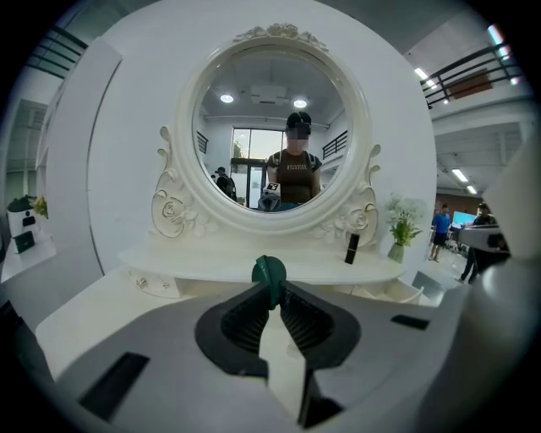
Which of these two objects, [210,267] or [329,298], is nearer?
[329,298]

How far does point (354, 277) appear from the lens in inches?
8.67

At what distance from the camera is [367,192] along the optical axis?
308mm

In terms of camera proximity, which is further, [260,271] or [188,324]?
[260,271]

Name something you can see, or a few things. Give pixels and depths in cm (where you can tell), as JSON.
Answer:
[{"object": "small drawer", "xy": [412, 292]}, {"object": "vase", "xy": [396, 252]}, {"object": "black tube", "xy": [352, 248], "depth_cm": 27.0}, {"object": "oval mirror", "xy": [270, 136]}]

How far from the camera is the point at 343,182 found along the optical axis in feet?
0.95

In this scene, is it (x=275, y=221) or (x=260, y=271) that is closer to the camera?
(x=260, y=271)

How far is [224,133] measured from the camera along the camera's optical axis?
4.04 m

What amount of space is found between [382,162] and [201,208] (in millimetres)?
526

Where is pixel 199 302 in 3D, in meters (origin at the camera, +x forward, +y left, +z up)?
(0.063, 0.044, -0.052)

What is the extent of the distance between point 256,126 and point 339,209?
16.477 feet

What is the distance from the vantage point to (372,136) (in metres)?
0.27

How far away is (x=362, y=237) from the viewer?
0.34 m

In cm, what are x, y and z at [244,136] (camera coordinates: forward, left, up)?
(412.4, 98.5, 293.6)

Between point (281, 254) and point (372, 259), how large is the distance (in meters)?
0.26

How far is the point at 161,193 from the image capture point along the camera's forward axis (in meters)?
0.28

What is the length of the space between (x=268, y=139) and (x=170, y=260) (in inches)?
191.96

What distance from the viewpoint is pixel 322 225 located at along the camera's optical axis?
325 millimetres
